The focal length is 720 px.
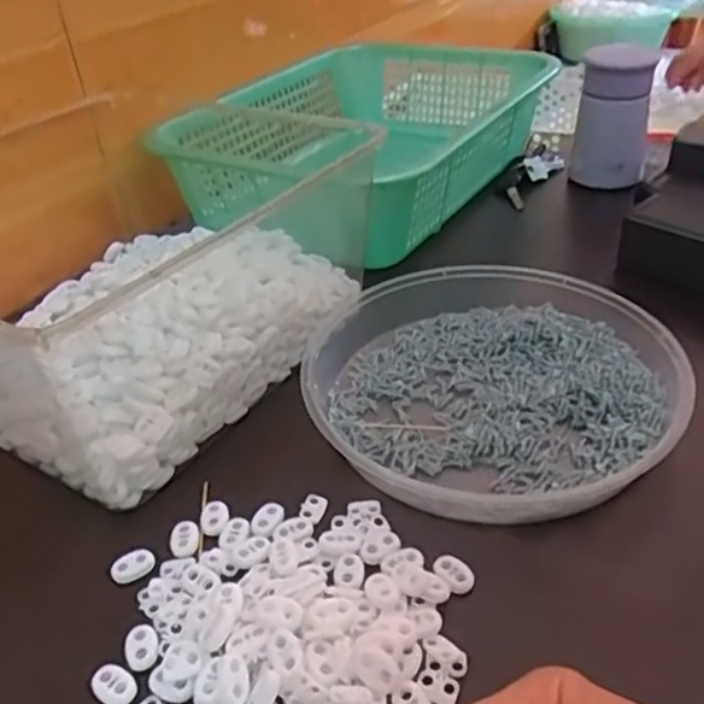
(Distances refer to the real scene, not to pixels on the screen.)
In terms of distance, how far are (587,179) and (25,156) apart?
1.775 ft

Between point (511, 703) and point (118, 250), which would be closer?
point (511, 703)

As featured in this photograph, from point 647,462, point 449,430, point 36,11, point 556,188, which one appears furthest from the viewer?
point 556,188

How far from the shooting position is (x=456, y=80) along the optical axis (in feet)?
2.835

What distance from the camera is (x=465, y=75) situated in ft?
2.804

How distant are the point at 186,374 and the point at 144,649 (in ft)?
0.527

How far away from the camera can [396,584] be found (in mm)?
355

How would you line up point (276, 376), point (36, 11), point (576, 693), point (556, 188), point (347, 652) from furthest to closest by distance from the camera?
point (556, 188)
point (36, 11)
point (276, 376)
point (347, 652)
point (576, 693)

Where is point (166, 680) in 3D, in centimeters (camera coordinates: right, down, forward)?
(-8.4, 14.9, 32.7)

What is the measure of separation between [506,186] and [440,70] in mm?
218

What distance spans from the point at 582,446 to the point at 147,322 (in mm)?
287

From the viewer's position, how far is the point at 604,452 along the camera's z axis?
423 mm

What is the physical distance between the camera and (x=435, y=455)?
436 millimetres

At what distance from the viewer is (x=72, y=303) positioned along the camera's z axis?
0.596 m

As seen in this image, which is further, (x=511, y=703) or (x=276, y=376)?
(x=276, y=376)

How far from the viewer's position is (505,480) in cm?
41.9

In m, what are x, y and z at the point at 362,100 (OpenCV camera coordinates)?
(0.013, -0.326, 0.936)

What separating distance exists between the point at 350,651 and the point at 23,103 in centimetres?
51.8

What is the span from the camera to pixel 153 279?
1.165 feet

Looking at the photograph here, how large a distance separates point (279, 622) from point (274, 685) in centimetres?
2.8

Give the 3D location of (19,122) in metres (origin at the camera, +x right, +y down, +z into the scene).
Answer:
(-0.279, -0.193, 0.605)

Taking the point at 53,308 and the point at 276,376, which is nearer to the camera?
the point at 276,376

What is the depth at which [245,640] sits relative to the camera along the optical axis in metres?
0.335
